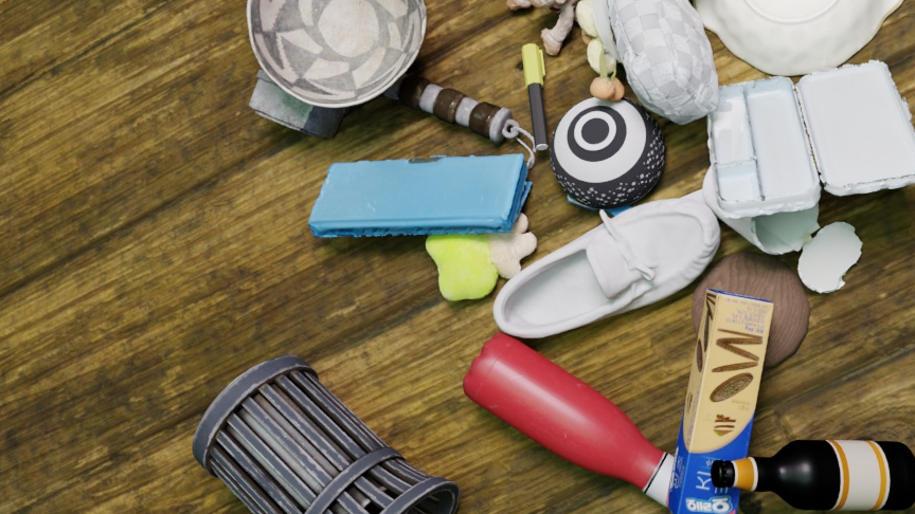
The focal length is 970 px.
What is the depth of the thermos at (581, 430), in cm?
94.8
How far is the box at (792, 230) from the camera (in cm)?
94.6
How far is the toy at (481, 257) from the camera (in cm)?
102.5
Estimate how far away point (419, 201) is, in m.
1.010
